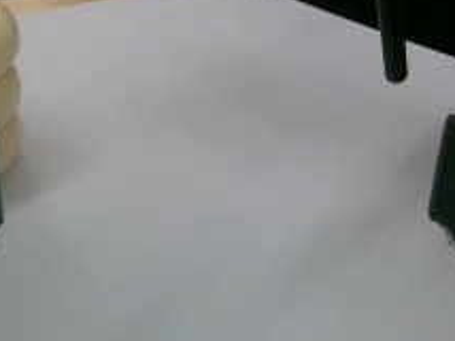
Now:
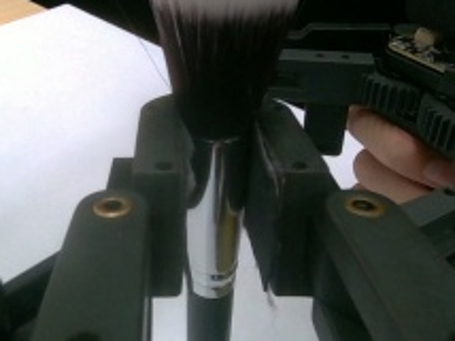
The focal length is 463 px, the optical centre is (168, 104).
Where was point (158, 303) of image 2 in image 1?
[314, 140]
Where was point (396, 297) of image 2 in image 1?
on the gripper
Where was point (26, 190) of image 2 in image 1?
[211, 72]
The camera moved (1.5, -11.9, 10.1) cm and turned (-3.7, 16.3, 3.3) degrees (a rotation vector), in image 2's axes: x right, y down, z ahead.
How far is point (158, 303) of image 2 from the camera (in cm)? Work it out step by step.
In image 1: (314, 140)
Lens distortion: small
Corrected for the turn = (314, 140) rotated by (3.7, -16.3, -3.3) degrees = (178, 105)
Shift in y = 105 - 303 = -198 px
Pixels from centre = 105 - 104 = 1 px
Depth = (focal length × move down - pixels from centre × move ahead) / shift = (463 × (-11.9) - 1 × 10.1) / (-198) = (-5509.7 - 10.1) / (-198) = -5519.8 / (-198) = 27.9 cm
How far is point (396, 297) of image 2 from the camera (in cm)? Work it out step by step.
In image 1: it moves with the camera, so can't triangulate
Depth by eye ≈ 4.5 cm
